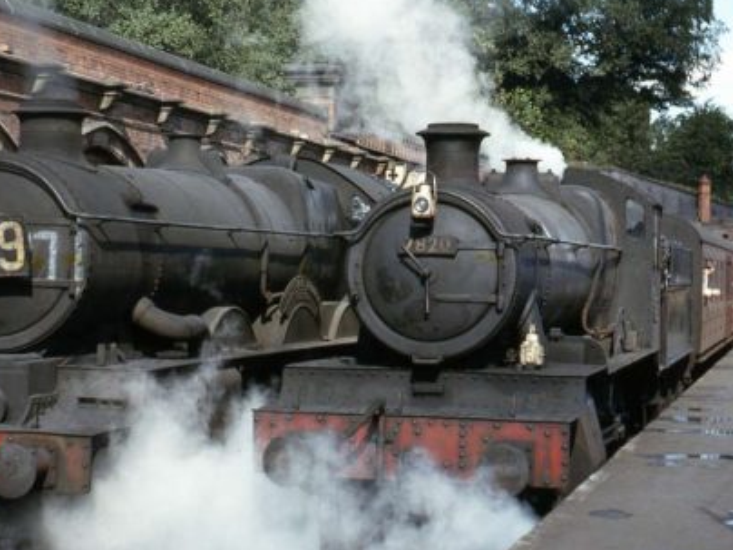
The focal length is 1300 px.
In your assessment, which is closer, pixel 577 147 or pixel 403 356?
pixel 403 356

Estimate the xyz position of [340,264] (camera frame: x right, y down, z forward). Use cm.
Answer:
(-23, -9, 1108)

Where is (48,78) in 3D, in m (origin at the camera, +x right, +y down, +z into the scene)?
(-3.16, -1.94, 12.61)

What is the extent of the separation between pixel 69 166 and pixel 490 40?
21730 millimetres

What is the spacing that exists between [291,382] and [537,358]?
156 cm

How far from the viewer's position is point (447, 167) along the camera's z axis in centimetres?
880

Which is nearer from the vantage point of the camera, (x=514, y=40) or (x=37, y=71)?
(x=37, y=71)

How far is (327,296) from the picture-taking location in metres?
10.8

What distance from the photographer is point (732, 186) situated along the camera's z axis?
66236 millimetres

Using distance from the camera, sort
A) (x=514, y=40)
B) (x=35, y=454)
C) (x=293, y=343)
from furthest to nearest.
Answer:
(x=514, y=40), (x=293, y=343), (x=35, y=454)

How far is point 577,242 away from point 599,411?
4.03ft

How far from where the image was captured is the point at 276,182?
10.5 m

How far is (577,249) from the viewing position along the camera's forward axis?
9545 millimetres

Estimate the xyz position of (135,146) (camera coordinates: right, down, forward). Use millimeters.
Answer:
(-2775, -1545, 15384)

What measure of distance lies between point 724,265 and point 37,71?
39.7 feet

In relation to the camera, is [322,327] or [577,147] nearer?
[322,327]

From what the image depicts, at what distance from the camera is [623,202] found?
11021mm

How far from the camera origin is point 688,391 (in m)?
15.7

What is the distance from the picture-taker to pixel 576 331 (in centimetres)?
981

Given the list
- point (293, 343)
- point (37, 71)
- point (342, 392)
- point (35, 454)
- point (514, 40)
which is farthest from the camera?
point (514, 40)

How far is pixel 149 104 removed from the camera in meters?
15.7

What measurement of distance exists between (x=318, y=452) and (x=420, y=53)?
40.1 feet

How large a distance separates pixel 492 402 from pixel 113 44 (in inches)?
423
